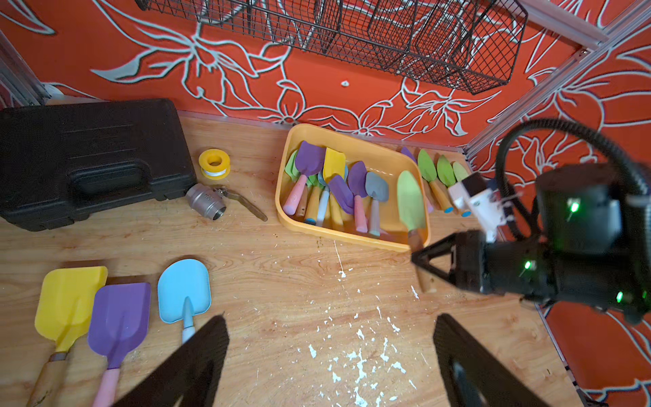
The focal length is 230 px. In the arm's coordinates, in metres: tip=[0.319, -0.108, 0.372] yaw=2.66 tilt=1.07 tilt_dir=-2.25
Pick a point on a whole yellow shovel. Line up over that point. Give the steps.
Whole yellow shovel: pixel (71, 286)
Where the gripper would land: (258, 346)
Offset right in the picture ≈ -0.271 m
Offset up in the picture ≈ 0.068 m
Picture right, in the arm's axes = (cos(yaw), sin(yaw)) = (cos(2.66), sin(2.66)) = (-0.886, 0.463)
Picture up, in the arm's axes = (-sin(yaw), cos(yaw)) = (-0.463, -0.886)
Move = offset right × picture right + offset up × picture up = -0.271 × (-0.886, 0.463) + 0.068 × (-0.463, -0.886) = (0.209, -0.186) m
Goal = tip + move = (0.319, -0.108) + (0.209, -0.186) = (0.528, -0.294) m
Distance to move = √(0.209² + (-0.186)²) = 0.280 m
Lined up before the move (within 0.02 m)? 0.280 ≥ 0.02, so no
